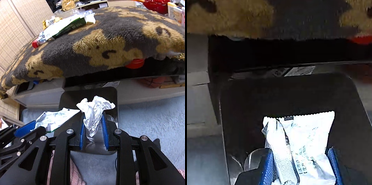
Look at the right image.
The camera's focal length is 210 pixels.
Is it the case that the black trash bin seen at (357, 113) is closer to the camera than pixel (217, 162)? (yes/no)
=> yes
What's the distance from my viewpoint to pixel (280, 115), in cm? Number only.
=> 26.2
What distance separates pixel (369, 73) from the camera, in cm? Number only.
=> 47.2
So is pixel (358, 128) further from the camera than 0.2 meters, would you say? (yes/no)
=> yes
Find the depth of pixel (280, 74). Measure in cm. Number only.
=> 33.3
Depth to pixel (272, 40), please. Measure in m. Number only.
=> 0.350
